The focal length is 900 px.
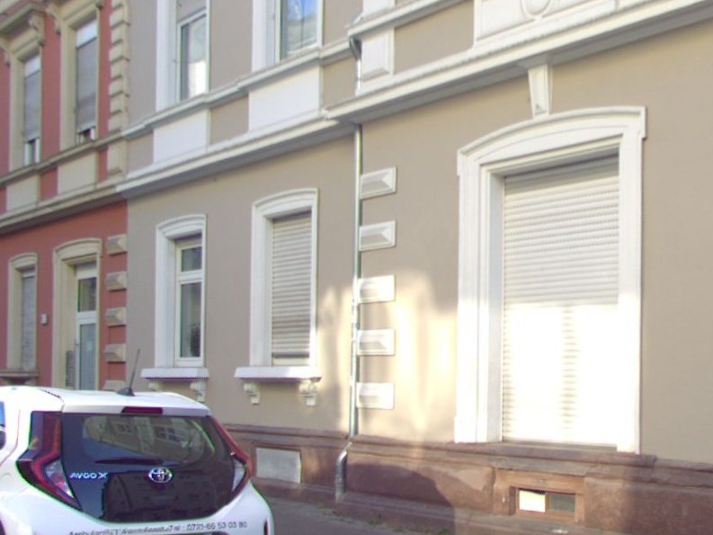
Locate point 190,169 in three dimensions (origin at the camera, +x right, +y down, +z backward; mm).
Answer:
(-2170, -1235, -12405)

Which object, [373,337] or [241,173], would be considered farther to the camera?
[241,173]

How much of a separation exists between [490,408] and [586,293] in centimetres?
137

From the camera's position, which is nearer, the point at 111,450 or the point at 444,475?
the point at 111,450

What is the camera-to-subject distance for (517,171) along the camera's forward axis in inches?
327

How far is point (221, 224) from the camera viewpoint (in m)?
11.9

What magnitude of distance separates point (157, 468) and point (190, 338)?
7.86 metres

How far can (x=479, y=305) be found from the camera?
26.7 ft

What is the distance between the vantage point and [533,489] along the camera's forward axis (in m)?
7.82

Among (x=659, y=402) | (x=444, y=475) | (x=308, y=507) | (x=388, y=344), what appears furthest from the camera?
(x=308, y=507)

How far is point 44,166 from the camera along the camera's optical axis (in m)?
16.3

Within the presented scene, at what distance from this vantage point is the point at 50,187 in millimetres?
16186

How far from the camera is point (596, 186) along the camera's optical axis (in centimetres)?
756

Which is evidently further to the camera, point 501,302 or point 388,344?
point 388,344

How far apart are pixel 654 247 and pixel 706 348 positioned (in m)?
0.89

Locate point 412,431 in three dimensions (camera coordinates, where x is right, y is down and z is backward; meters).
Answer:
(0.55, 1.54, -8.59)

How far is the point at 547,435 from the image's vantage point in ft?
25.2

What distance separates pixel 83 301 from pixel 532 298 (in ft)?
32.9

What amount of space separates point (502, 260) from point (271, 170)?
153 inches

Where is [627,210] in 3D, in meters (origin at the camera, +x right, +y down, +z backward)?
(2.15, -0.44, -7.02)

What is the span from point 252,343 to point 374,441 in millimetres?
2816

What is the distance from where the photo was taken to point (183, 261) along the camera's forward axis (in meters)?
13.3

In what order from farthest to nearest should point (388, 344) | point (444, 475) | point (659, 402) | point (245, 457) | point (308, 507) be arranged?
1. point (308, 507)
2. point (388, 344)
3. point (444, 475)
4. point (659, 402)
5. point (245, 457)
